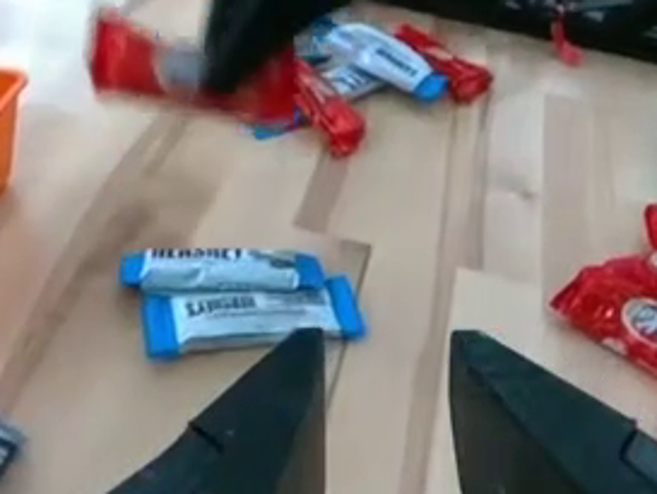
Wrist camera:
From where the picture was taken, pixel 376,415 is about 32.6 cm away.
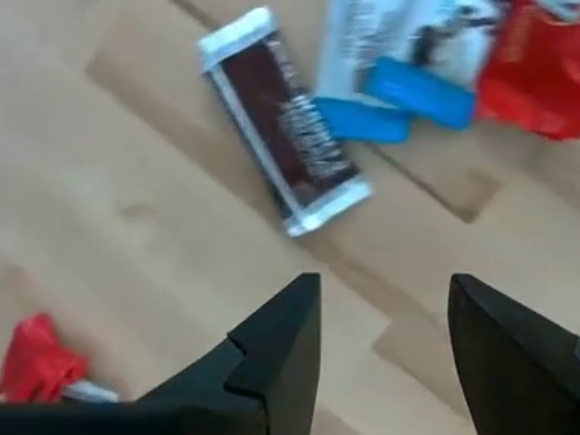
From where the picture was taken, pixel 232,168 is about 18.9 cm away.
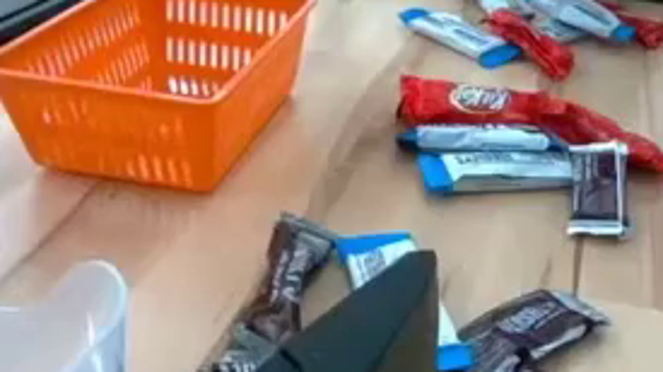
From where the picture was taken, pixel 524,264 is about 34.9 cm away.
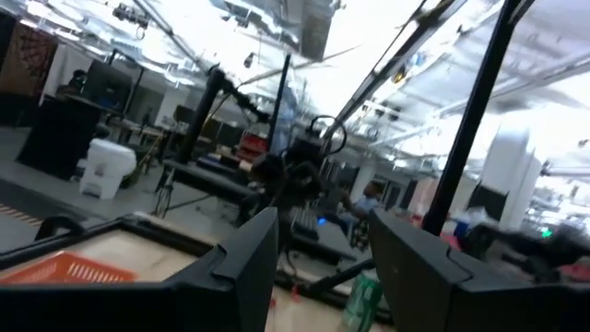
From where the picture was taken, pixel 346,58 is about 402.1 cm away.
